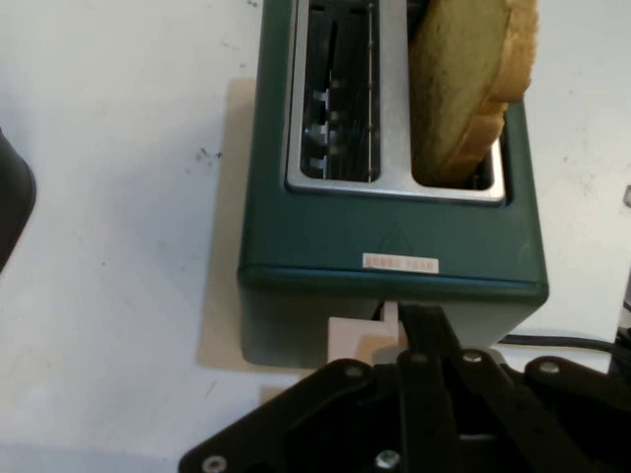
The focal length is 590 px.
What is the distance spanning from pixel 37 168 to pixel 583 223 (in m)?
0.384

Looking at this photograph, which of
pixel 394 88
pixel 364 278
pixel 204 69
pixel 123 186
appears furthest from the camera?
pixel 204 69

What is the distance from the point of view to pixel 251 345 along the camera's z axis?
317mm

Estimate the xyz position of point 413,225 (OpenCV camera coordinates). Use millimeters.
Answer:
(39, -4, 239)

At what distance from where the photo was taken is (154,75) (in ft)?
1.491

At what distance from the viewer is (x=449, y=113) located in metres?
0.264

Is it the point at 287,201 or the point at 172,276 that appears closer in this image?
the point at 287,201

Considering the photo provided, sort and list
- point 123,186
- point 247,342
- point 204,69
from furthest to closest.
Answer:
point 204,69, point 123,186, point 247,342

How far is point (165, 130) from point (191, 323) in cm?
14.8

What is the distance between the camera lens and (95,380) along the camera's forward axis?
360mm

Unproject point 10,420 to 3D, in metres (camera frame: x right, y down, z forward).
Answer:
(-0.177, 0.107, 0.348)

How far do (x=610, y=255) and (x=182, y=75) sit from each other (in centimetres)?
33.7

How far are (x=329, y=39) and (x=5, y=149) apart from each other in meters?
0.214

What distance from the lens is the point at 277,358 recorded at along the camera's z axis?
0.334 meters

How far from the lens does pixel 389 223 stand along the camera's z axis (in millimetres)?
238

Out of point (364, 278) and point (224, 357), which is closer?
point (364, 278)

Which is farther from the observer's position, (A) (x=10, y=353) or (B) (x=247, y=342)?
(A) (x=10, y=353)

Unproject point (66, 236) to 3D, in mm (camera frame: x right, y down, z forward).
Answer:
(-165, 0, 397)

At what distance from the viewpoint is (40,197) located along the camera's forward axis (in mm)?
407

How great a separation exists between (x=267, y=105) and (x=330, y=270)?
0.081 meters

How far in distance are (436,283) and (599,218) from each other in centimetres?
25.6

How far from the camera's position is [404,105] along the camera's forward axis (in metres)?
0.263

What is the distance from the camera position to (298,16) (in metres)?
0.282
